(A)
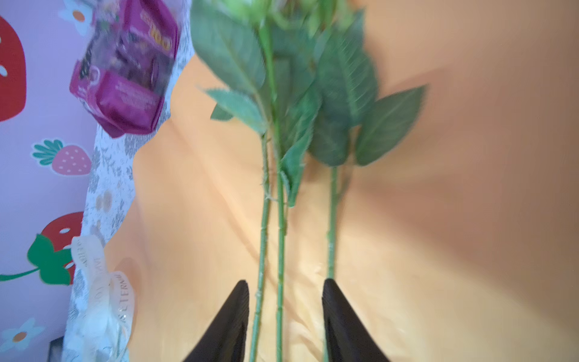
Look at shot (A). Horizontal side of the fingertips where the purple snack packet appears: left
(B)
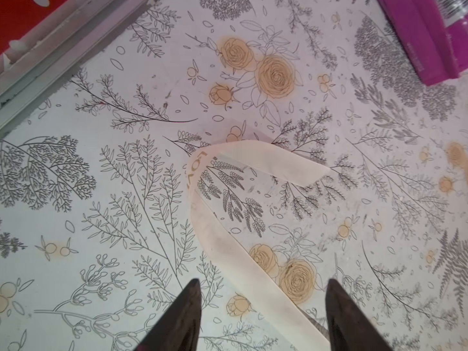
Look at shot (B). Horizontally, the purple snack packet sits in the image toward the right.
